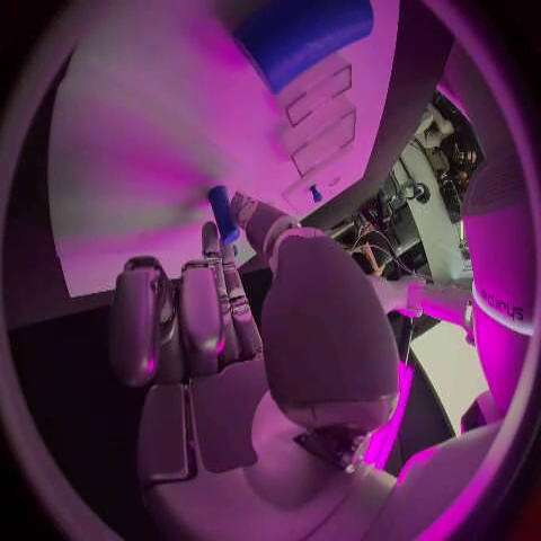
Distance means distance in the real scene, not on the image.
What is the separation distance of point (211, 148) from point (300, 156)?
0.245 ft

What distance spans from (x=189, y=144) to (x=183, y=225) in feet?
0.270

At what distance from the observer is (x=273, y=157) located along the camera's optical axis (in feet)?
0.431

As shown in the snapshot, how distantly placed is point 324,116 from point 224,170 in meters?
0.089

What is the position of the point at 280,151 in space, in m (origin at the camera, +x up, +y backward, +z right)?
(0.090, -0.128, 0.012)

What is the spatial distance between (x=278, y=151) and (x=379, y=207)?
2.178 ft

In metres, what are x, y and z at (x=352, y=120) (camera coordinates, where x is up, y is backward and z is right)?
(0.104, -0.096, 0.074)

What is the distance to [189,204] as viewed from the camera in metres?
0.127

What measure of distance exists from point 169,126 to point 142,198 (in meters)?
0.050

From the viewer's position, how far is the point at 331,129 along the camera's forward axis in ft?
0.341

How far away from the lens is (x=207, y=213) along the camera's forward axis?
0.507 ft

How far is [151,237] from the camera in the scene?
126 millimetres

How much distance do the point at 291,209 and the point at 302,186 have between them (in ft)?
0.185

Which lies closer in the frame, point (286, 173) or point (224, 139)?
point (224, 139)

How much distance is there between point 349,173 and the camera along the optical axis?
0.767ft

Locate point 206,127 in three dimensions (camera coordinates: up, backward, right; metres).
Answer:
(0.072, -0.077, -0.038)

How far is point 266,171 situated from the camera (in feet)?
0.480

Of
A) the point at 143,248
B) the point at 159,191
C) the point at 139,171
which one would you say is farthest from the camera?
the point at 143,248

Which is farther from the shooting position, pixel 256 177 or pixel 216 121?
pixel 256 177

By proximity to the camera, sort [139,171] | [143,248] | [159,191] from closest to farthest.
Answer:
[139,171] < [159,191] < [143,248]

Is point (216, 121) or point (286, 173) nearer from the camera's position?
point (216, 121)

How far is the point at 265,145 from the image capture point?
115mm

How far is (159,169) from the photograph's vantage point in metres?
0.080
